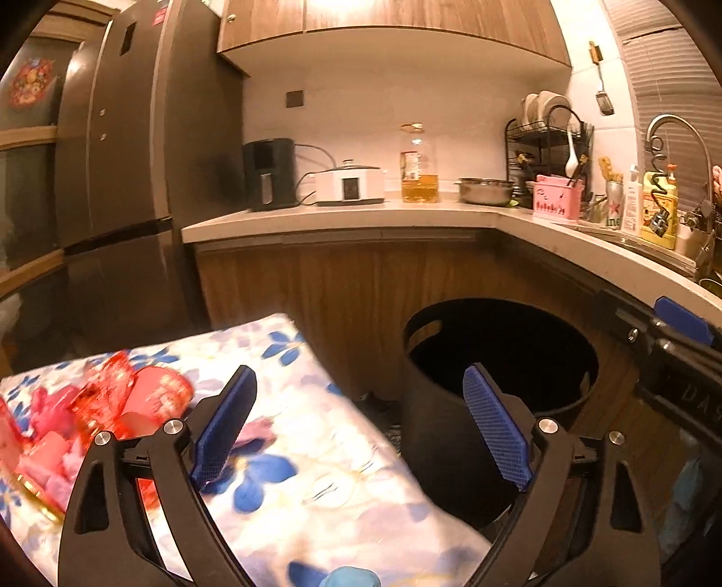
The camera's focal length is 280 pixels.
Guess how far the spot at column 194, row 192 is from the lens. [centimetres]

80.2 centimetres.

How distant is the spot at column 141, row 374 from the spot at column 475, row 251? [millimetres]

830 millimetres.

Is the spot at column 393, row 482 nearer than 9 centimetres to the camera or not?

No.

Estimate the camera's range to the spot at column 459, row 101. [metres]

1.047 metres.

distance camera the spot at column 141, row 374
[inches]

8.8 inches.

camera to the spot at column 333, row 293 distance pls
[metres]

0.835 metres.

